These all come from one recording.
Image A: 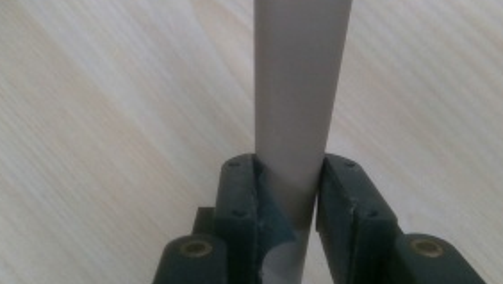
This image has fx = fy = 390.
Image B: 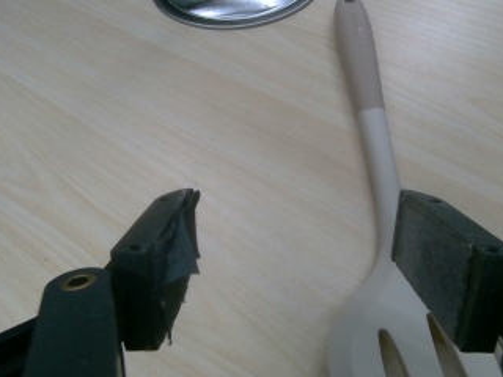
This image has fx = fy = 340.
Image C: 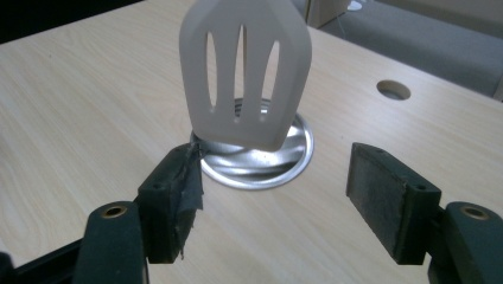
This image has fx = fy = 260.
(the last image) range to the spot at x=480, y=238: 0.054 m
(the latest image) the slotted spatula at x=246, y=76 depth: 0.150 m
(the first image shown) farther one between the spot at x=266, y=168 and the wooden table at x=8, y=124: the wooden table at x=8, y=124
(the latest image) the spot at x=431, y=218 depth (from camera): 0.068 m
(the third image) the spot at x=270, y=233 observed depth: 0.239 m
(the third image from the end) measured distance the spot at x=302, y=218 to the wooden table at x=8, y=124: 0.146 m
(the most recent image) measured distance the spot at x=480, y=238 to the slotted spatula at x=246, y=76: 0.124 m
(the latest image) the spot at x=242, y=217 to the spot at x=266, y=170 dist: 0.056 m
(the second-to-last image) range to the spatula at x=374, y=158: 0.179 m
